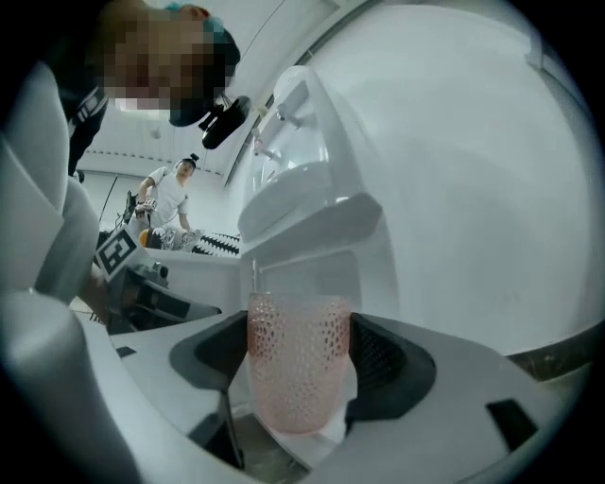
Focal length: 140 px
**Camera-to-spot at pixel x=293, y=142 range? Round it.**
About 26 cm.

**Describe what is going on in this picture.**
A gripper holds a pinkish, textured, translucent cup in front of a white basin-like fixture. A person leans in close at the upper left with their face blurred out, and another person in a white top stands further back. The view is a round, wide-angle one with dark corners.

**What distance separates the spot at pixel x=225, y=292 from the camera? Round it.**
About 27 cm.

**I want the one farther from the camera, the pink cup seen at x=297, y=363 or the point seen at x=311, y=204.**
The point seen at x=311, y=204.

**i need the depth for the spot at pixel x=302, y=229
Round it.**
About 16 cm.

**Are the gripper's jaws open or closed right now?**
The jaws are partly open, closed around the sides of a cup.

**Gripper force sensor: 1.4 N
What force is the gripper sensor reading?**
The gripper force sensor reads 1.4 N.

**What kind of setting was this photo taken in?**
It is an indoor room with white walls and a white sink-like fixture.

